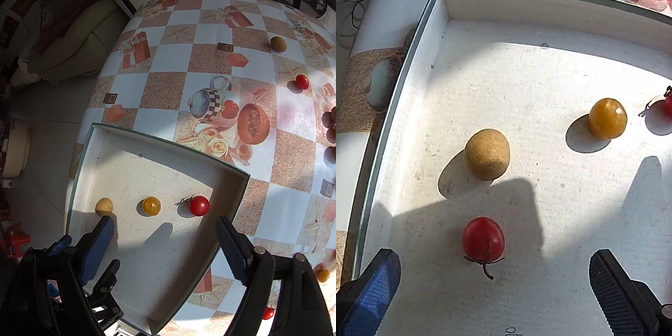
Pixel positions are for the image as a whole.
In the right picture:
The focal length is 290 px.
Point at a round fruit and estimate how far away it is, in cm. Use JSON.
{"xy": [487, 155], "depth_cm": 14.4}
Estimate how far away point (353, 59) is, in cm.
19.4
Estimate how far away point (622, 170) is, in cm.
16.0
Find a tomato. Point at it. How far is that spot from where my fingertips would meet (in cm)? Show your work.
Where the fingertips would meet: at (493, 249), depth ≈ 13.1 cm
Tomato: at (483, 238), depth ≈ 14.1 cm
Ahead = object depth - fingertip depth = 14.1 - 13.1 = 1.0 cm
Right of the fingertips ≈ -0.5 cm
Down from the fingertips ≈ -0.3 cm
Straight-line distance = √(ahead² + right² + down²) = √(1.0² + (-0.5)² + (-0.3)²) = 1.2 cm
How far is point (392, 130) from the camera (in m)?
0.151
